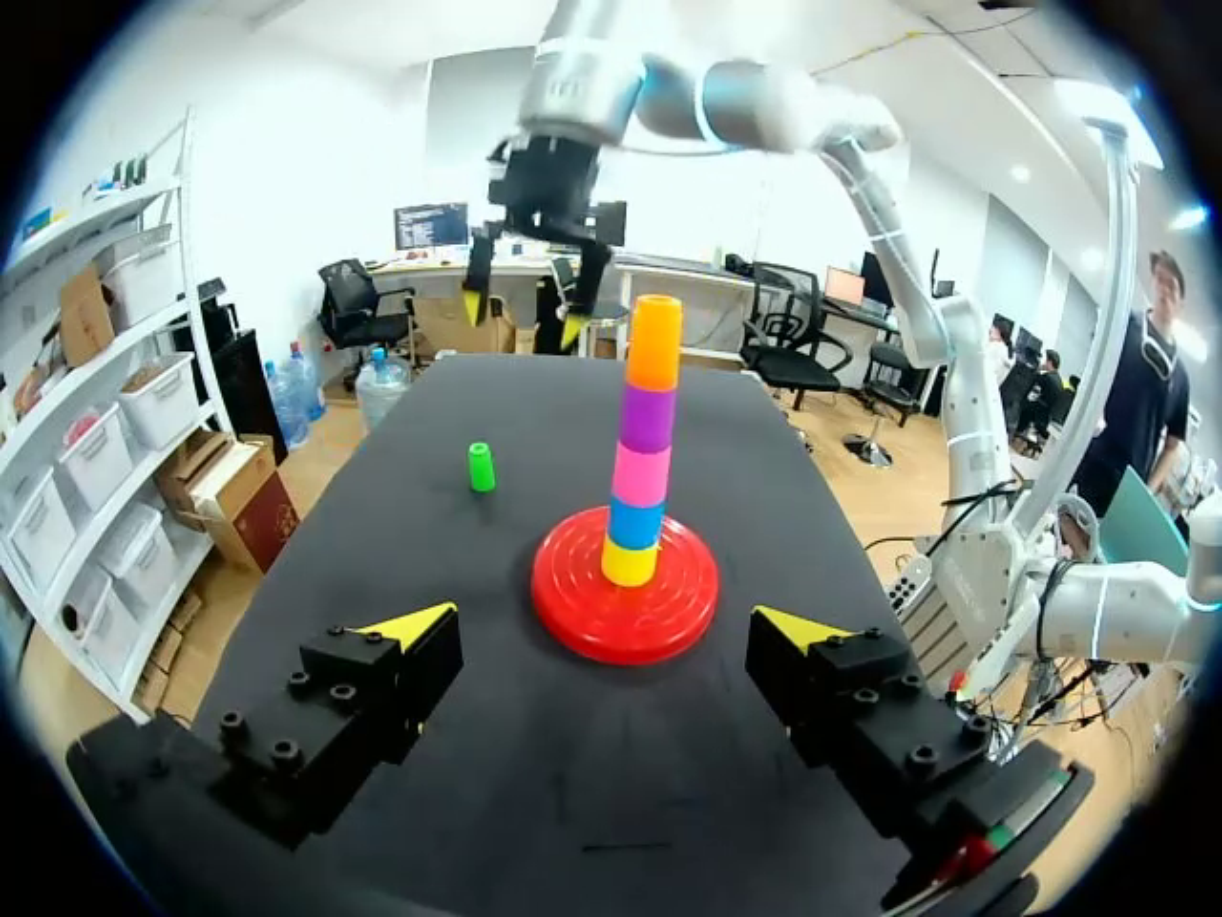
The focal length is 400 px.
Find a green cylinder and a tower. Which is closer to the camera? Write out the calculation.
Green cylinder: at (482, 467), depth ≈ 45.4 cm
Tower: at (642, 430), depth ≈ 27.6 cm
Compare the depths: 27.6 < 45.4
Closer to the camera: tower
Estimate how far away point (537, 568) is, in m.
0.349
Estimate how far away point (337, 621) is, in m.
0.293
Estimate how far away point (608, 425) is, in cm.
63.8
